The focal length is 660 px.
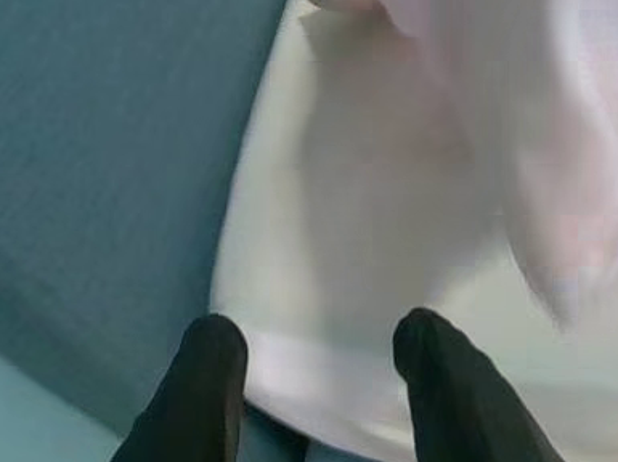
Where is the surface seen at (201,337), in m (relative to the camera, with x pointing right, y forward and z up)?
(-0.016, 0.094, -0.016)

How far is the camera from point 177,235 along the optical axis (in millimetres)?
315

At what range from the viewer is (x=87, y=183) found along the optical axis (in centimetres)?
27.0

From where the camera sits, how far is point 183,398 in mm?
78

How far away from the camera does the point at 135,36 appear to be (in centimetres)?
29.1

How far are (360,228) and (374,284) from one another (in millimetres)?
26

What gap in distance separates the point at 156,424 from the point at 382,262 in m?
0.23

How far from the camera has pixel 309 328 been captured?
305mm

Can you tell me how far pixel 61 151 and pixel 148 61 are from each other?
65mm

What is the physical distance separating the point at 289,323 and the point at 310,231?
0.04m

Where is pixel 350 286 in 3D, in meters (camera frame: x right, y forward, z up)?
(0.019, 0.299, -0.025)

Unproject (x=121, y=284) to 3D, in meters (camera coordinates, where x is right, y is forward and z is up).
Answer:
(-0.085, 0.291, -0.024)

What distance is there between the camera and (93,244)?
0.902 ft

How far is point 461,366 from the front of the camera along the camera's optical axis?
0.09 meters

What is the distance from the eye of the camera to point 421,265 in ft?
0.94

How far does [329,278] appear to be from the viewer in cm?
30.3

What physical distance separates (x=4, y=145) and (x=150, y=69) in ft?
0.28

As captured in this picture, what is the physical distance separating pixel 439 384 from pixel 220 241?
252 millimetres
